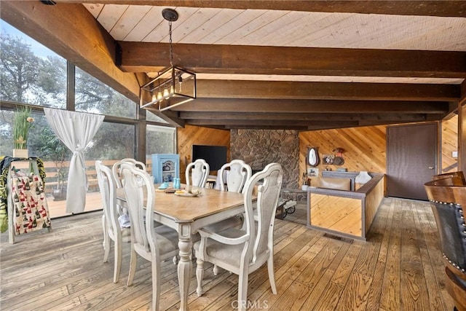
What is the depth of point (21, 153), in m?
2.903
